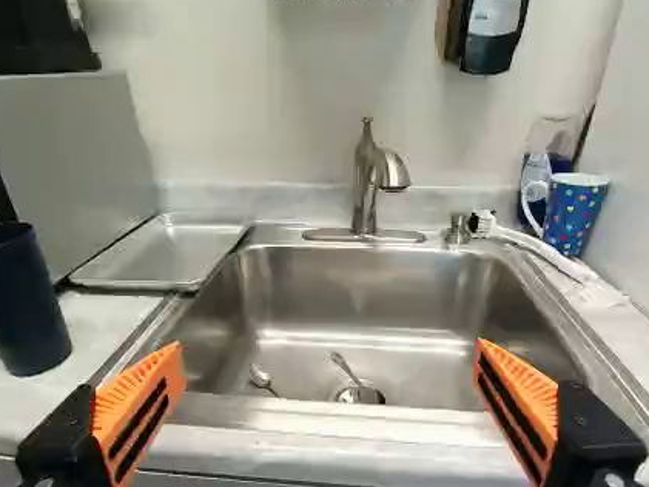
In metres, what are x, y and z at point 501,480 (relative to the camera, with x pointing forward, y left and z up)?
(0.316, -0.160, -0.214)

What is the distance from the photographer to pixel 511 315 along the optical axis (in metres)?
0.62

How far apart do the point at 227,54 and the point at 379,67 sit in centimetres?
31.0

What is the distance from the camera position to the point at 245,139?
84.0 centimetres

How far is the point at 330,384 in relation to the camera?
68.4 cm

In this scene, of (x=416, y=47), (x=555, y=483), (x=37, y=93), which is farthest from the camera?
(x=416, y=47)

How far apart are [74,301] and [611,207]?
2.936 ft

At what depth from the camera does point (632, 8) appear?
60.3 centimetres

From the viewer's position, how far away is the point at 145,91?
0.82 metres

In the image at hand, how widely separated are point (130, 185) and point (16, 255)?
400mm

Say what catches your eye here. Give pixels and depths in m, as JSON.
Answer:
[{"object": "shallow metal tray", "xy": [165, 255], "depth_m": 0.709}, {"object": "steel sink", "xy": [373, 322], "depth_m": 0.786}, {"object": "dark cup", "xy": [11, 296], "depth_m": 0.390}, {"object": "blue patterned cup", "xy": [572, 213], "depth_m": 0.646}]

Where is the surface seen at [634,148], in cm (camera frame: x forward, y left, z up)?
(57.8, -48.5, 14.8)

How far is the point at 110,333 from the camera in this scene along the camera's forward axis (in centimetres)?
50.1

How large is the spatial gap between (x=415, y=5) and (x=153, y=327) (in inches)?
28.47

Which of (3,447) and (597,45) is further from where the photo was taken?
(597,45)

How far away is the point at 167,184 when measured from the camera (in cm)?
87.3

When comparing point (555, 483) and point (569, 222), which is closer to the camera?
point (555, 483)

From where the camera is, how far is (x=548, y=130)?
0.73 m
